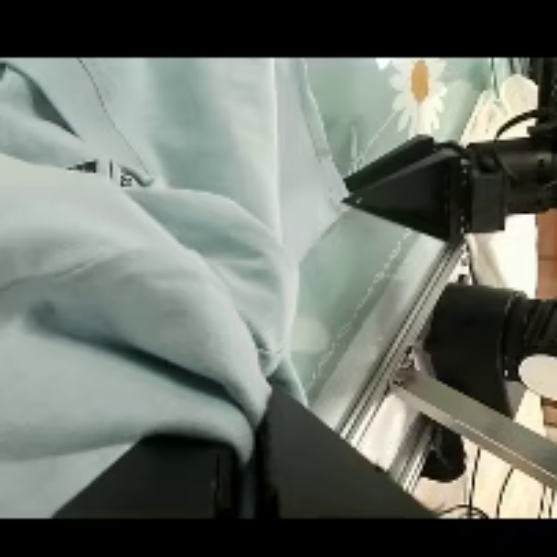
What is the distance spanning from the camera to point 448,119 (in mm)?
700

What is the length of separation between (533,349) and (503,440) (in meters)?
0.129

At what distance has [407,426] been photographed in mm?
688

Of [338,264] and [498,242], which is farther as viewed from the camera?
[498,242]

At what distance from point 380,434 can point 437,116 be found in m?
0.324

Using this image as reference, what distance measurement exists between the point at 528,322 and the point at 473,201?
0.717ft

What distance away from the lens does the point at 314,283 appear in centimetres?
52.2

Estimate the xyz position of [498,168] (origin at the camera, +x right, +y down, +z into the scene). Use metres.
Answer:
(0.153, -0.076, 0.468)

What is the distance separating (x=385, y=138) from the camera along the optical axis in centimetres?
59.3

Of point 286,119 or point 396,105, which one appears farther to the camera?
point 396,105

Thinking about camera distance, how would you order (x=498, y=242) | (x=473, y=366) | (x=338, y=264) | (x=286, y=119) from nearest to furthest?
(x=286, y=119) → (x=338, y=264) → (x=473, y=366) → (x=498, y=242)

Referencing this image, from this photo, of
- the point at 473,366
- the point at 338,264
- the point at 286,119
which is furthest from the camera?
the point at 473,366

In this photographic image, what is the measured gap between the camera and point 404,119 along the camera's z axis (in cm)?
61.9

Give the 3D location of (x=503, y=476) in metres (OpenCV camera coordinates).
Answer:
(0.335, 0.295, 0.985)

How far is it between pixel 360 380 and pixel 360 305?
0.068m

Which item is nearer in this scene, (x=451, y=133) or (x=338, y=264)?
(x=338, y=264)

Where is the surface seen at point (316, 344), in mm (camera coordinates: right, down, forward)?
(31, 53, 532)

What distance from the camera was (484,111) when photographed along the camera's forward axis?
29.78 inches

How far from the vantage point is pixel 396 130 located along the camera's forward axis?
0.608 meters

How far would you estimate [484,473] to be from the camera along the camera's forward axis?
2.990ft

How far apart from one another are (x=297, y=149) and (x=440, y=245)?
283 millimetres

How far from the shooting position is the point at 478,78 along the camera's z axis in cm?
75.6

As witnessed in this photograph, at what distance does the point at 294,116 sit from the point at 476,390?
0.344m
